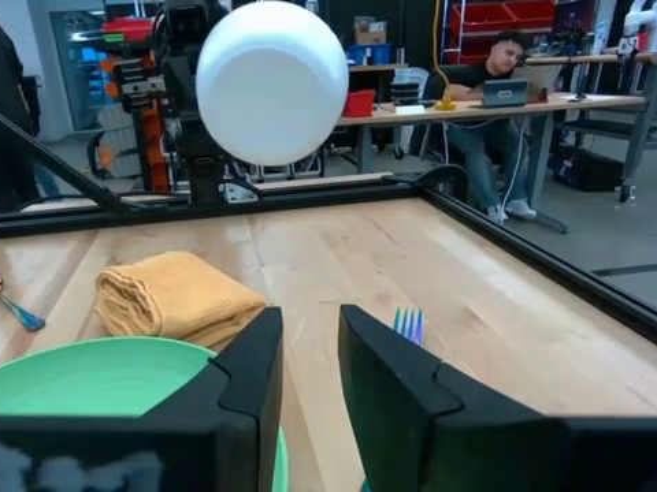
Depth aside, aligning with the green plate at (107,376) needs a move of 5.2 inches to the left and 6.0 inches down.
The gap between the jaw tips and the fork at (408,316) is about 12.4 inches.
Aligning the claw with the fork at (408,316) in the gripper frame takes 4.6 inches to the right and 5.7 inches down.
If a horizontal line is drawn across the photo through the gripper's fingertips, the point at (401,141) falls above it.
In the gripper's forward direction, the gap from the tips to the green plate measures 7.1 inches.
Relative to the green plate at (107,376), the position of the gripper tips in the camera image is higher.
